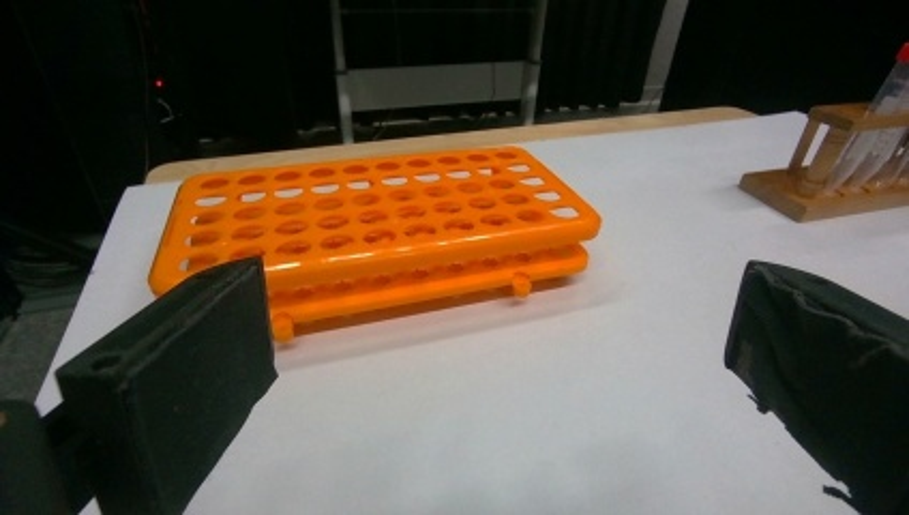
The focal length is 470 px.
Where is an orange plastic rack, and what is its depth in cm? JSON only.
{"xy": [401, 230], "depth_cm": 26.1}
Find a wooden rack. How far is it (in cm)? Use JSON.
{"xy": [787, 187], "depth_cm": 40.1}
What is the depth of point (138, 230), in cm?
33.8
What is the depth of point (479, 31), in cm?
199.4
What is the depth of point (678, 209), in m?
0.395
